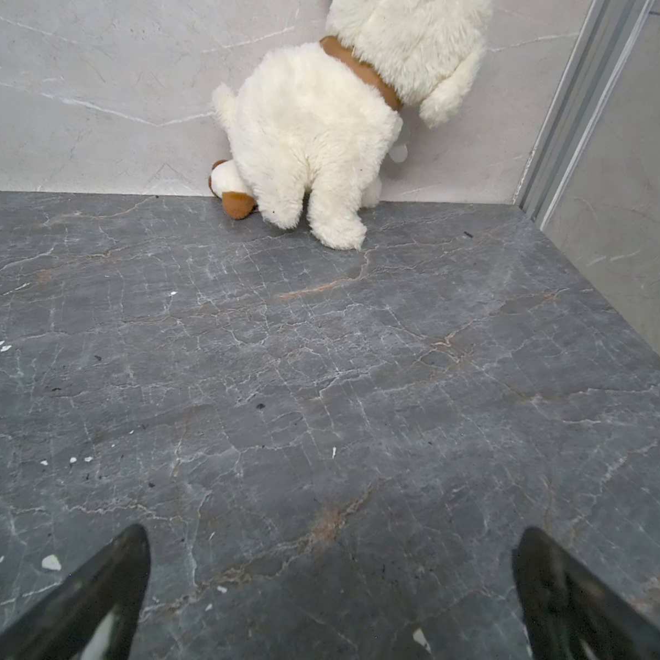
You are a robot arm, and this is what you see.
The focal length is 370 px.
### How far to go forward till I'm level with the white plush dog in centimetres?
Around 26.6 centimetres forward.

### pointing at the white plush dog: required horizontal and vertical move
[centimetres]
The offset is 2.4 centimetres to the left and 9.5 centimetres up.

